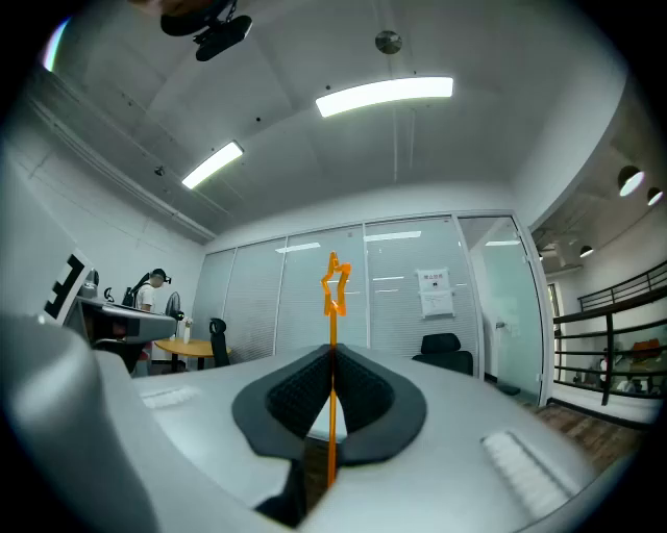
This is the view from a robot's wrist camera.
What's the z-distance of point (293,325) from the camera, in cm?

Looks like 181.9 centimeters.

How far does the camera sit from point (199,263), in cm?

Approximately 292.6 centimeters.

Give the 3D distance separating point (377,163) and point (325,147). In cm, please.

Roughly 89.2 centimeters.

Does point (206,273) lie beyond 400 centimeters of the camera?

No

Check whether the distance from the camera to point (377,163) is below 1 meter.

No

